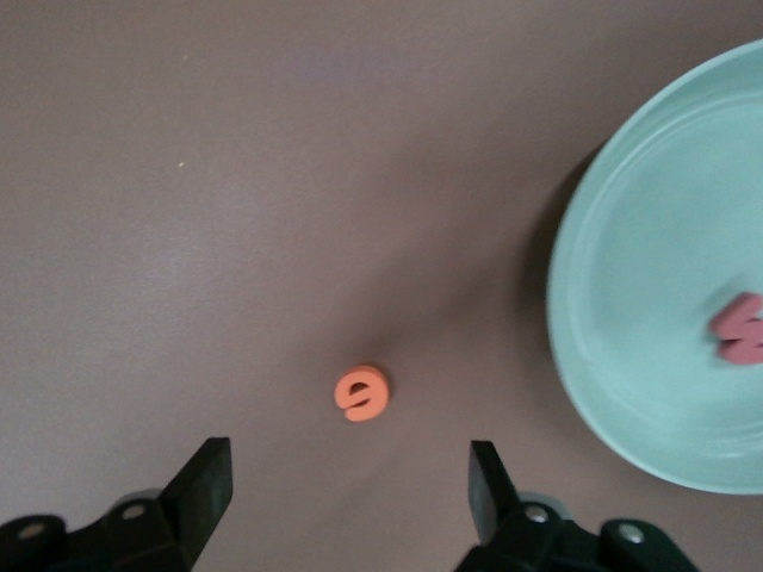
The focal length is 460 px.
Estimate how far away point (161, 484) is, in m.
0.242
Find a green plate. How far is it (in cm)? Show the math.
Position in the image: (643, 311)
Endpoints: (654, 97), (654, 474)
Apparent size = 474 - 97 = 377 px
True size ≈ 16.3 cm
Distance from the camera = focal length · true size / apparent size = 460 · 16.3 / 377 = 19.9 cm
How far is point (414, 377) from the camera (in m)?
0.229
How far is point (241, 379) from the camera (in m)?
0.229
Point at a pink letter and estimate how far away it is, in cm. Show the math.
Position in the image: (742, 331)
Endpoints: (735, 298), (735, 364)
Apparent size = 364 - 298 = 66 px
True size ≈ 3.2 cm
Distance from the camera = focal length · true size / apparent size = 460 · 3.2 / 66 = 22.3 cm
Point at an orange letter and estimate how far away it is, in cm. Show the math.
Position in the image: (361, 391)
Endpoints: (341, 408), (386, 377)
Apparent size = √((386 - 341)² + (408 - 377)²) = 55 px
True size ≈ 2.7 cm
Distance from the camera = focal length · true size / apparent size = 460 · 2.7 / 55 = 22.6 cm
